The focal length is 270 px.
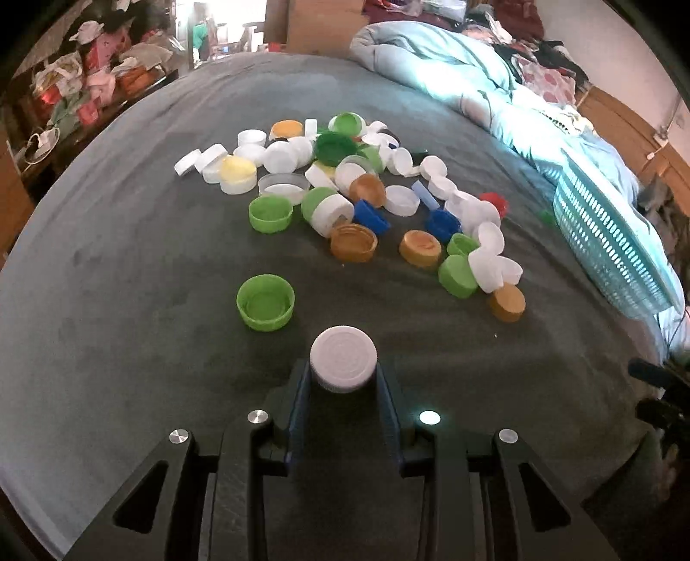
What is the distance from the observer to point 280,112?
0.31 metres

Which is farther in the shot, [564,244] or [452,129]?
[452,129]

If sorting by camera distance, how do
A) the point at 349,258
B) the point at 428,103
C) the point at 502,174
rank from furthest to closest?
the point at 428,103 → the point at 502,174 → the point at 349,258

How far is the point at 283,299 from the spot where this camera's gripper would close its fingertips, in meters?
0.05

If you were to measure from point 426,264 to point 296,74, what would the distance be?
0.63 m

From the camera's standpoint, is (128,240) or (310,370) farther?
(128,240)

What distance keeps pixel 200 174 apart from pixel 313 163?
0.352ft

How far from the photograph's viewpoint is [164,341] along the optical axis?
120 mm

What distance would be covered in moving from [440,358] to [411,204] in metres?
0.13

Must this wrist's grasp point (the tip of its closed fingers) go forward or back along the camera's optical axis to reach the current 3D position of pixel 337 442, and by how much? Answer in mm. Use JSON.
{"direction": "back", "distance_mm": 22}

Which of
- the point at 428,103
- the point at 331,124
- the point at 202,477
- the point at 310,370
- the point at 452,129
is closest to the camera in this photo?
the point at 202,477

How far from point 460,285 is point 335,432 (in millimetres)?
116

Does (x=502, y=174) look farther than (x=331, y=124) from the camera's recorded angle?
Yes

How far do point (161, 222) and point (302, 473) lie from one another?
0.19 m

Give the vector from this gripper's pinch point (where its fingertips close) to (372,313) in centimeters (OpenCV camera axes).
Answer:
(1.8, -2.6, 1.9)

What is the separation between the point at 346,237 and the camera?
0.544 ft

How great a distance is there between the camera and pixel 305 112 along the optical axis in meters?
0.32

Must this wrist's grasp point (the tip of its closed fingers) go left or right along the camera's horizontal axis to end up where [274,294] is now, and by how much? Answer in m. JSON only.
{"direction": "left", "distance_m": 0.036}

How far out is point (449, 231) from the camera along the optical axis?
0.19 meters

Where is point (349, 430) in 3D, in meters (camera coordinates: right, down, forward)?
(0.004, 0.061, 0.112)

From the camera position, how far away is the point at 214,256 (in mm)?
155

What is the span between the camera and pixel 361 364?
0.12 meters

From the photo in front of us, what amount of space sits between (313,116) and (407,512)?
433 mm

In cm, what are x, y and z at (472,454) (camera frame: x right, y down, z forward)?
(4.0, 4.7, 6.3)

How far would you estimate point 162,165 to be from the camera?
209mm

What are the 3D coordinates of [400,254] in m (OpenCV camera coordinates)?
(0.041, -0.030, 0.179)

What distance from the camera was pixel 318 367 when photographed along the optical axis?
116mm
